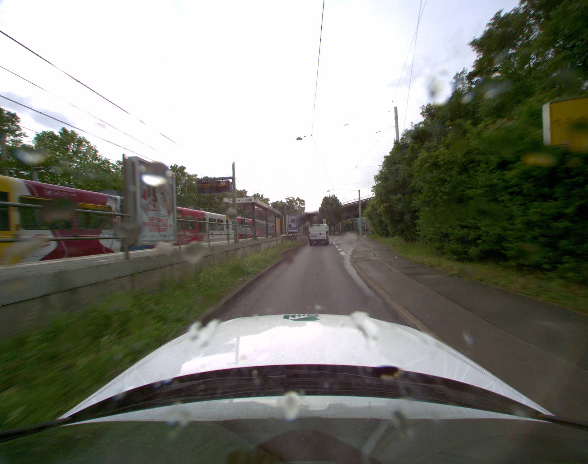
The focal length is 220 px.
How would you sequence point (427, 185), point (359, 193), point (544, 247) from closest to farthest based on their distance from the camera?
point (544, 247), point (427, 185), point (359, 193)

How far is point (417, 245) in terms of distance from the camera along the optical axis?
39.4 feet

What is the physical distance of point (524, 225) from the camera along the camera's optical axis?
4.70m

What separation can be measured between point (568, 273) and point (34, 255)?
1424cm

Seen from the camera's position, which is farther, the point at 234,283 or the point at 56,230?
the point at 56,230

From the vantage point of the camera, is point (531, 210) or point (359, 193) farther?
point (359, 193)

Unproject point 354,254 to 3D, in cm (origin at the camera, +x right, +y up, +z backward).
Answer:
(321, -134, -1248)

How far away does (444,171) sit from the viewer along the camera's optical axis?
679 centimetres

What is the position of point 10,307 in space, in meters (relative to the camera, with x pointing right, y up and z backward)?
(-3.29, -0.86, -2.52)

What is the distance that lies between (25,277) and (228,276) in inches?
158

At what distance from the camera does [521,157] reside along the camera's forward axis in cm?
457

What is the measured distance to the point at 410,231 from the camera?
14.3m

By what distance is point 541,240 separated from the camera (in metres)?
4.48

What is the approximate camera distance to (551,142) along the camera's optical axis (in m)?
2.93

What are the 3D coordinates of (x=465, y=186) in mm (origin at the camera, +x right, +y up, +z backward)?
(4697, 1224, -6174)

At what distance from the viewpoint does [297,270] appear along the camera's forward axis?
338 inches

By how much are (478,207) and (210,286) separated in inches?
267

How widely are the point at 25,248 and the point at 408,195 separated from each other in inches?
629

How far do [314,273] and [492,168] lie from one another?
5.72 meters

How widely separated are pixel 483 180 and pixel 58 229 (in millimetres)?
13754

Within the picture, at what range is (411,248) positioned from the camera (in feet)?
37.3

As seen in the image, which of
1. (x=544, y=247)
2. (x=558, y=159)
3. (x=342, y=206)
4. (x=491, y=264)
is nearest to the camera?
(x=558, y=159)
